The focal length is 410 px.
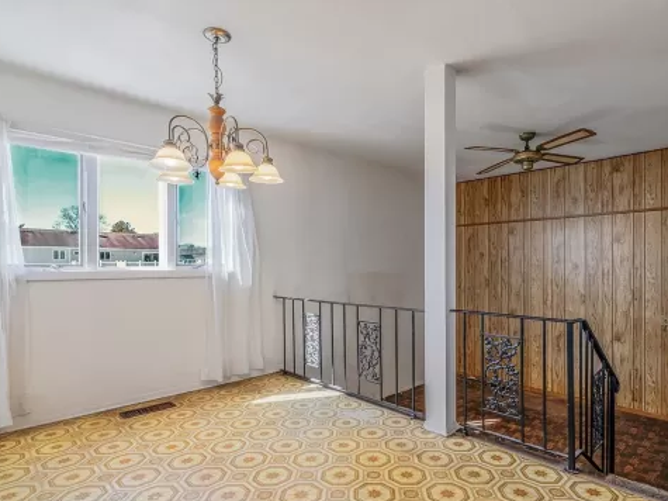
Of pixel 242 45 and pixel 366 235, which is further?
pixel 366 235

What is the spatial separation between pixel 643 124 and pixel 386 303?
369 cm

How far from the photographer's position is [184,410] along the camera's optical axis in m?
3.40

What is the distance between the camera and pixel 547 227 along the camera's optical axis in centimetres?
541

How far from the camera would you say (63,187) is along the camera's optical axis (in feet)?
11.3

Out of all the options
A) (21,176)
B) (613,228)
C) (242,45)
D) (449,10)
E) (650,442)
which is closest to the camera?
(449,10)

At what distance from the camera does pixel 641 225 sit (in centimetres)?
460

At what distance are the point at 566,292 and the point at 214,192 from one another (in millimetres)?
4543

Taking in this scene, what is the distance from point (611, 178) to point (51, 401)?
620cm

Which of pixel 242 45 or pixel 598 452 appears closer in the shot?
pixel 242 45

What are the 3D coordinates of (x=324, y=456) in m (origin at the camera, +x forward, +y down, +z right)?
(2.47, 1.26, -0.05)

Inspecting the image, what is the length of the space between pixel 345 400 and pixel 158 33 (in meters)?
2.94

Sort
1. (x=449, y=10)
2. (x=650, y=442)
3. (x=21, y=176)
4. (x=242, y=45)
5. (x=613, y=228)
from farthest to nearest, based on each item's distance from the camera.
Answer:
(x=613, y=228) > (x=650, y=442) > (x=21, y=176) > (x=242, y=45) > (x=449, y=10)

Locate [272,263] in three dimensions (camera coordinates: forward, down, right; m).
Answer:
(4.51, 0.15, -0.64)

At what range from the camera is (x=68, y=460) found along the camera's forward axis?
8.52 feet

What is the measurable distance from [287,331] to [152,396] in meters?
1.43

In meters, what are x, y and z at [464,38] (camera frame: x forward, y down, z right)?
(2.44, -1.28, 0.81)

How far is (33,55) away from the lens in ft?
9.57

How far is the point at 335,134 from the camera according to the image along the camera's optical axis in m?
4.40

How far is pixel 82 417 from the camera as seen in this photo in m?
3.31

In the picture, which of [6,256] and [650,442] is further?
[650,442]

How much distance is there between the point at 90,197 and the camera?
11.6 feet

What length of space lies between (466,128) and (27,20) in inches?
134
